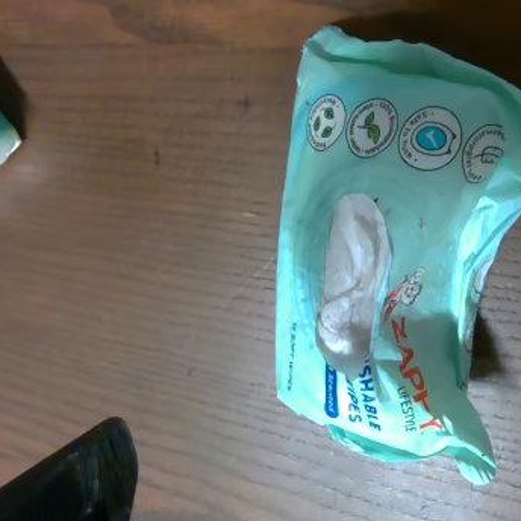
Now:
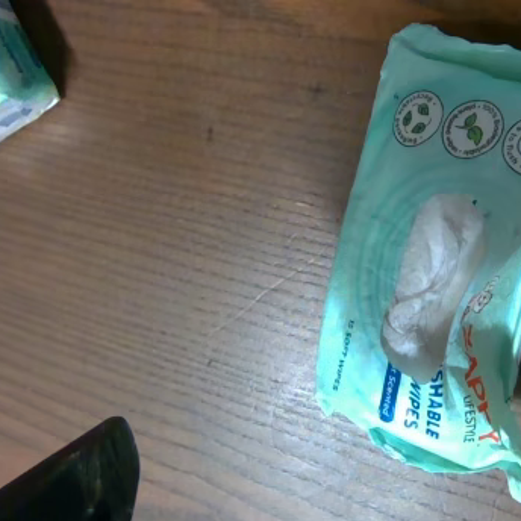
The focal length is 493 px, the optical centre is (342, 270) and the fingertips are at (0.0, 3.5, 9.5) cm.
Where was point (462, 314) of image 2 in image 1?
[383, 309]
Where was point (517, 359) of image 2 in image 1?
[465, 344]
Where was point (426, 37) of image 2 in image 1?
[331, 39]
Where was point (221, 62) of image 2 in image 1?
[157, 88]
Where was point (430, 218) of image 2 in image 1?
[345, 219]
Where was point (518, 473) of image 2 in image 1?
[469, 457]
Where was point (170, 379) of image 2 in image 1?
[157, 390]
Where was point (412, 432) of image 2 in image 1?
[358, 426]
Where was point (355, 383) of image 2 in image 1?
[303, 383]
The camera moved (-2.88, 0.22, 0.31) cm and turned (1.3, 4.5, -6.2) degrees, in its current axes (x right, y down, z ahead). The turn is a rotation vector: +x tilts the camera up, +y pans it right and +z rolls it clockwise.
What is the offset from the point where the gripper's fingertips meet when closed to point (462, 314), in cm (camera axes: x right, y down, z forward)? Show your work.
Same point in image 1: (383, 309)
Lens distortion: small
Without the rotation = (383, 309) rotated by (-1.3, -4.5, 6.2) degrees = (339, 322)
Disparity in x = 339 − 462 = -123 px
Pixels from centre = 339 − 342 = -3 px
Depth = (focal length × move right − pixels from centre × move ahead) ÷ disparity = (493 × (-2.88) − (-3) × 0.31) ÷ (-123) = (-1419.84 − (-0.93)) ÷ (-123) = -1418.91 ÷ (-123) = 11.5 cm
Right of the camera = (x − centre x) × depth ÷ focal length = (462 − 342) × 11.5 ÷ 493 = 2.8 cm
Down from the camera = (y − centre y) × depth ÷ focal length = (314 − 270) × 11.5 ÷ 493 = 1.0 cm
Offset = (right, down, depth) − fingertips = (2.8, 1.0, 11.5) − (0.0, 3.5, 9.5) = (2.8, -2.5, 2.0) cm
Is that point where the fingertips would close? no
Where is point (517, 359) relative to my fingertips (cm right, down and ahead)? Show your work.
Same point in image 1: (465, 344)
Lens distortion: small
Without the rotation = (465, 344) rotated by (-1.3, -4.5, 6.2) degrees = (416, 365)
Disparity in x = 416 − 517 = -101 px
Pixels from centre = 416 − 342 = 74 px
Depth = (focal length × move right − pixels from centre × move ahead) ÷ disparity = (493 × (-2.88) − 74 × 0.31) ÷ (-101) = (-1419.84 − 22.94) ÷ (-101) = -1442.78 ÷ (-101) = 14.3 cm
Right of the camera = (x − centre x) × depth ÷ focal length = (517 − 342) × 14.3 ÷ 493 = 5.1 cm
Down from the camera = (y − centre y) × depth ÷ focal length = (359 − 270) × 14.3 ÷ 493 = 2.6 cm
Offset = (right, down, depth) − fingertips = (5.1, 2.6, 14.3) − (0.0, 3.5, 9.5) = (5.1, -0.9, 4.8) cm
Is that point where the fingertips would close? no
